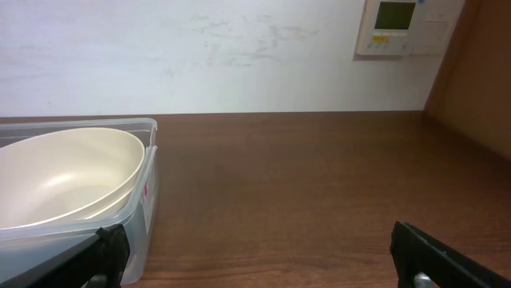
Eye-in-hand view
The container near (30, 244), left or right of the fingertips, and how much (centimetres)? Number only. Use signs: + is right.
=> -15.9
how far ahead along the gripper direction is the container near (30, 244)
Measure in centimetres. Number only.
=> 6.3
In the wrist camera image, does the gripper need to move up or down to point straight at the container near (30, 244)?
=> down
